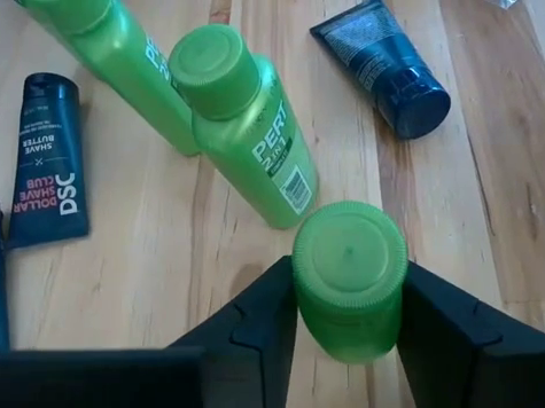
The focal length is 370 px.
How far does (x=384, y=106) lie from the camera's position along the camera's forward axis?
0.553ft

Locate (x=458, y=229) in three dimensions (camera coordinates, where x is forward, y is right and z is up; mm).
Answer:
(155, 81, -11)

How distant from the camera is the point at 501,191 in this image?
15.5 cm

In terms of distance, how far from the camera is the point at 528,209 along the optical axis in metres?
0.15

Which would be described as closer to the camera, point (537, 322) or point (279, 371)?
point (279, 371)

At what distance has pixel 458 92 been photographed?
0.589 ft

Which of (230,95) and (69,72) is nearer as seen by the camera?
(230,95)

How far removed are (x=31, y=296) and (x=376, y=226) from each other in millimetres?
204

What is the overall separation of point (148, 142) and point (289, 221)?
10.7 cm

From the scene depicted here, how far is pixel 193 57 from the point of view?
0.10 metres

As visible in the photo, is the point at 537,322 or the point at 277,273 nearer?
the point at 277,273

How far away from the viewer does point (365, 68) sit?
179mm

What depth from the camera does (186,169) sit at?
0.21 meters

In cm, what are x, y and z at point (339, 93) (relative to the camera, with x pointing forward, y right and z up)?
(20.1, 3.7, 6.1)

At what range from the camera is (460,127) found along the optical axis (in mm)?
172

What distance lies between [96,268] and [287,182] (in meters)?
0.12

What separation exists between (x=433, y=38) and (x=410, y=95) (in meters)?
0.07
